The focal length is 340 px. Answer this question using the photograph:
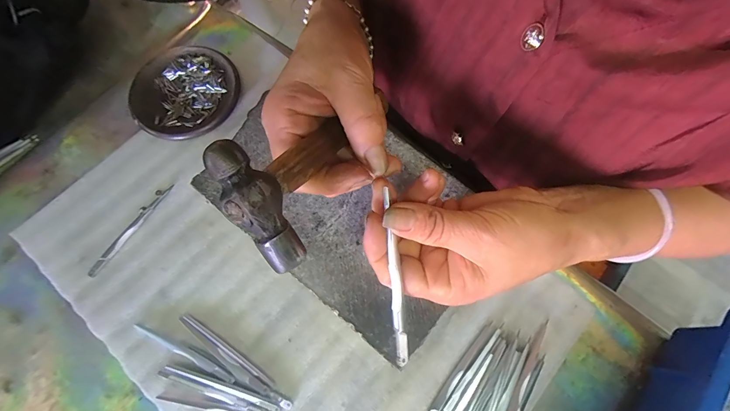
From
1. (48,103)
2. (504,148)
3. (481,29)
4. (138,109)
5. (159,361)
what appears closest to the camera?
(481,29)

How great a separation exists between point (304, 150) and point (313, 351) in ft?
0.653

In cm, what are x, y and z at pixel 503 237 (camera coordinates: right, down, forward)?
(7.4, 1.7, 18.0)

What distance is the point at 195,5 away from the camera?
1.393 feet

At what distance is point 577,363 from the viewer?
301 mm

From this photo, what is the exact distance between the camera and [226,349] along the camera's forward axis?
11.64 inches

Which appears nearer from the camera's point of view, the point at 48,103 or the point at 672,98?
the point at 672,98

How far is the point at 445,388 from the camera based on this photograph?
29.0 centimetres

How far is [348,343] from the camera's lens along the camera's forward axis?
30.2cm

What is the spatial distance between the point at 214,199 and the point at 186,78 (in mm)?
178

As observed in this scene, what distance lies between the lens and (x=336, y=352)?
11.75 inches

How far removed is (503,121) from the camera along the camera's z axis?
0.756 ft

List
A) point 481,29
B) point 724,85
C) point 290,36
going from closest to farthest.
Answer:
point 724,85 → point 481,29 → point 290,36

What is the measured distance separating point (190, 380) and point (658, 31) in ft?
1.299

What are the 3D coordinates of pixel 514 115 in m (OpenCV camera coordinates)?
(0.100, -0.060, 0.224)

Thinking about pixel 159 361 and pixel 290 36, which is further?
pixel 290 36

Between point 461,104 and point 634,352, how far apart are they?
0.901 ft

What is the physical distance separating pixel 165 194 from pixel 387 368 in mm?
273

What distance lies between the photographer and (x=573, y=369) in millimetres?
300

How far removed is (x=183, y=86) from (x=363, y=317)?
0.315 meters

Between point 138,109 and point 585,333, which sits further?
point 138,109

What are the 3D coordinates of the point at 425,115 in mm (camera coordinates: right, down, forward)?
(50, -75, 280)

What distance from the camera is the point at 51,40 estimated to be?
1.238 ft
